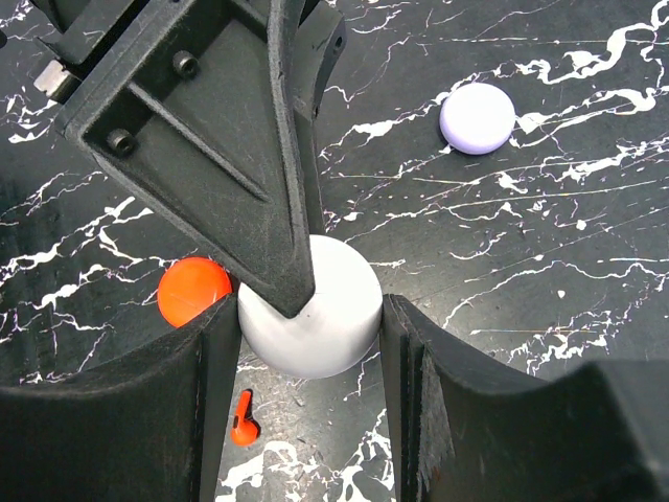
distance between the tiny red plastic earbud @ (244, 417) and the white round plastic charging case @ (314, 314) (mm) ... 167
est. distance the spot at pixel (332, 315) to the spot at pixel (227, 64) (mm) ... 83
viewer distance to the tiny red plastic earbud @ (244, 417) (mm) ... 263
which farther the spot at pixel (593, 375) vs the white round plastic charging case @ (314, 314) ... white round plastic charging case @ (314, 314)
the spot at pixel (90, 365) distance from viewpoint (mm) ... 288
depth reading for the spot at pixel (268, 188) (mm) ... 125
the spot at pixel (227, 64) depth value (mm) ... 123
